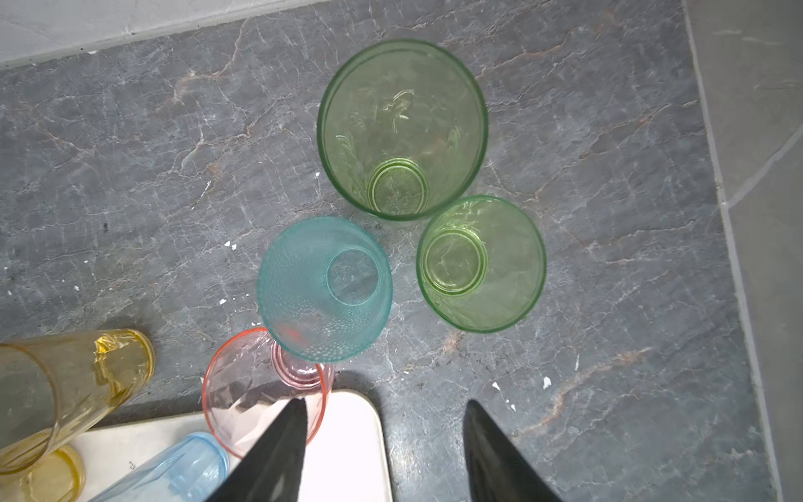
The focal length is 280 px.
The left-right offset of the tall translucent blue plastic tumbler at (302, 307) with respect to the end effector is 0.05 m left.
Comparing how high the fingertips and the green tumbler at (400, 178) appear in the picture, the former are lower.
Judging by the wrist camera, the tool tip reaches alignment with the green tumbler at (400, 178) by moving up.
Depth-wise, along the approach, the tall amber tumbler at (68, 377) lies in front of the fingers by 0.08 m.
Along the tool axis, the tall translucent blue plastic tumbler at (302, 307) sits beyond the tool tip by 0.07 m.
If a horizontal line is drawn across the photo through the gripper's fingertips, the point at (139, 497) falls below it.
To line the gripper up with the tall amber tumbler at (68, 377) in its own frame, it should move 0.22 m left and 0.08 m down.
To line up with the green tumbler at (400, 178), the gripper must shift right.
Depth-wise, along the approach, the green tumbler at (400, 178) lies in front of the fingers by 0.22 m.
